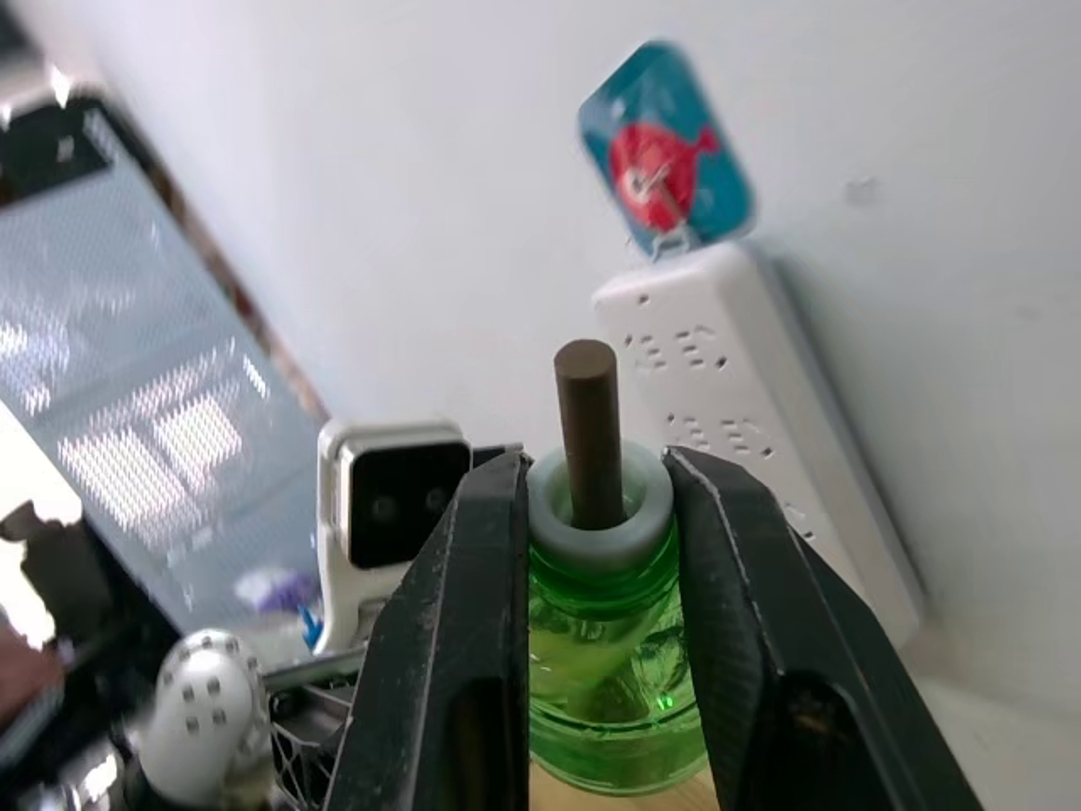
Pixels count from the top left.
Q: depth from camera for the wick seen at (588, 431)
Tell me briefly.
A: Approximately 3.2 inches.
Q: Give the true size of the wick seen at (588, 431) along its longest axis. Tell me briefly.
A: Estimated 1.0 inches.
